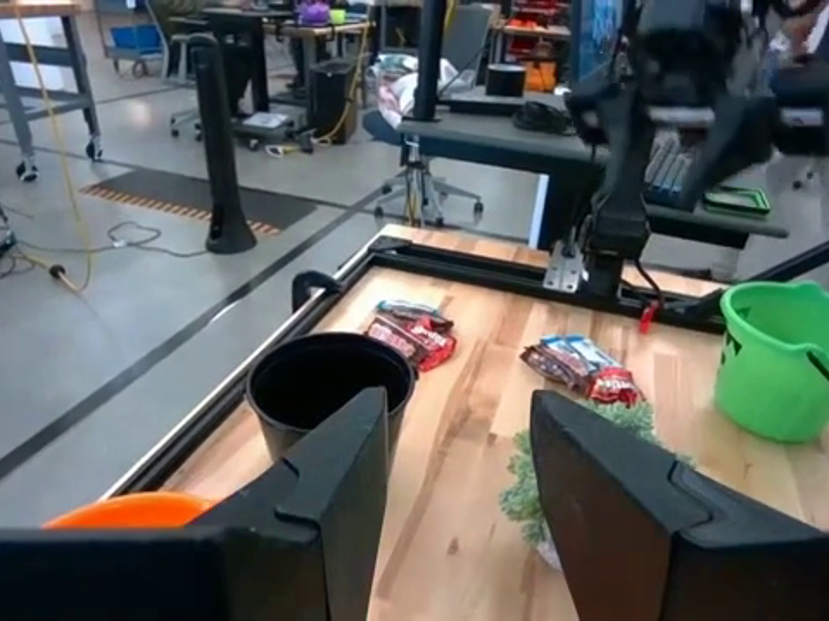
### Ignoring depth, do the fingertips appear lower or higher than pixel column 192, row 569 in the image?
higher

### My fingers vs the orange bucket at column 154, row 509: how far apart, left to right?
0.172 metres left

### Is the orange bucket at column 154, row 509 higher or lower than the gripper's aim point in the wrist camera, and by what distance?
0.179 metres down

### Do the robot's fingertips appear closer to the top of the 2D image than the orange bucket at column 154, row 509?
yes

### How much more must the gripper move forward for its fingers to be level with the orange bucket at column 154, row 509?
~0.190 metres

